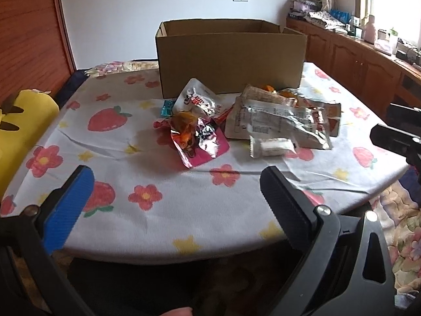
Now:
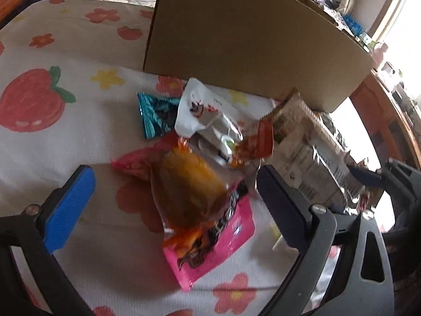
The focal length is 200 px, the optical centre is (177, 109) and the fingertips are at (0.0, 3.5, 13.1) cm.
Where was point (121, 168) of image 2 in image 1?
[157, 127]
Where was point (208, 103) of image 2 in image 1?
[197, 93]
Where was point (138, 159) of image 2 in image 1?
[163, 121]
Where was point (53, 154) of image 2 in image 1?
[125, 133]
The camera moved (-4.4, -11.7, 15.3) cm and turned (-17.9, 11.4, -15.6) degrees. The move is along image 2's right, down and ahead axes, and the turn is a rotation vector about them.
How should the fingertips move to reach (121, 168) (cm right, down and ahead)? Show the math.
In image 1: (157, 127)
Lens distortion: small
Corrected for the turn = (157, 127) rotated by (17.9, -11.4, 15.6) degrees = (119, 51)
Disparity in y = 51 - 168 = -117 px
Pixels from centre = 51 - 109 = -58 px
Depth = (focal length * move down - pixels from centre * move ahead) / disparity = (200 * (-11.7) - (-58) * 15.3) / (-117) = (-2340 - (-887.4)) / (-117) = -1452.6 / (-117) = 12.4 cm
Right of the camera ~ -3.7 cm
Down from the camera ~ 3.9 cm
From the fingertips = (right, down, depth) - fingertips = (-3.7, 3.9, 12.4) - (0.0, 3.5, 13.1) = (-3.7, 0.4, -0.7) cm
Would the fingertips close on that exact spot? maybe
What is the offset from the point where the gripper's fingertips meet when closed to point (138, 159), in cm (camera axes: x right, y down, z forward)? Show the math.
In image 1: (163, 121)
Lens distortion: small
Corrected for the turn = (163, 121) rotated by (17.9, -11.4, 15.6) degrees = (127, 47)
Disparity in y = 47 - 159 = -112 px
Pixels from centre = 47 - 109 = -62 px
Depth = (focal length * move down - pixels from centre * move ahead) / disparity = (200 * (-11.7) - (-62) * 15.3) / (-112) = (-2340 - (-948.6)) / (-112) = -1391.4 / (-112) = 12.4 cm
Right of the camera = (x - centre x) * depth / focal length = (138 - 177) * 12.4 / 200 = -2.4 cm
Down from the camera = (y - centre y) * depth / focal length = (159 - 109) * 12.4 / 200 = 3.1 cm
From the fingertips = (right, down, depth) - fingertips = (-2.4, 3.1, 12.4) - (0.0, 3.5, 13.1) = (-2.4, -0.4, -0.7) cm
Would the fingertips close on that exact spot? maybe
